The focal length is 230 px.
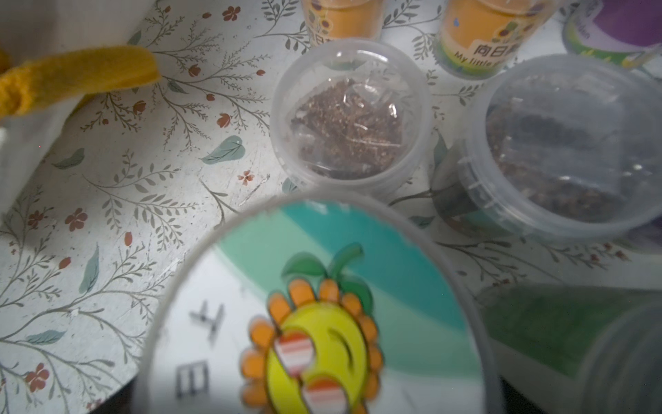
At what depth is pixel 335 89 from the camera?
0.362ft

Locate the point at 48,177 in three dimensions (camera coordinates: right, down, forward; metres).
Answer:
(-0.219, -0.020, 0.186)

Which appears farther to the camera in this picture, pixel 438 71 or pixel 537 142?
pixel 438 71

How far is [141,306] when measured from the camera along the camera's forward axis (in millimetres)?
154

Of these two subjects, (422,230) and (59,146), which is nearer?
(422,230)

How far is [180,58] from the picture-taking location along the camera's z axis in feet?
0.66

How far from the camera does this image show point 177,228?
0.16 metres

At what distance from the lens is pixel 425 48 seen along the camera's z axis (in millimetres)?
179

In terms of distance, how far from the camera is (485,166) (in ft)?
0.28

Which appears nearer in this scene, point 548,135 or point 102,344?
point 548,135

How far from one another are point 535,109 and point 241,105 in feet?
0.58

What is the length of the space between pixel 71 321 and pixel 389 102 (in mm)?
236

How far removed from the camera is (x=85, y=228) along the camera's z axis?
17.2 cm

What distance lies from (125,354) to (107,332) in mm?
19

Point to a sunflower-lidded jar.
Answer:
[316, 322]

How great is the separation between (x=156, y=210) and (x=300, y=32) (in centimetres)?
17.4

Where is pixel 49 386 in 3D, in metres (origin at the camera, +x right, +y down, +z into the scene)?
(-0.173, 0.109, 0.147)

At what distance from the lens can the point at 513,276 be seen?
0.443 feet
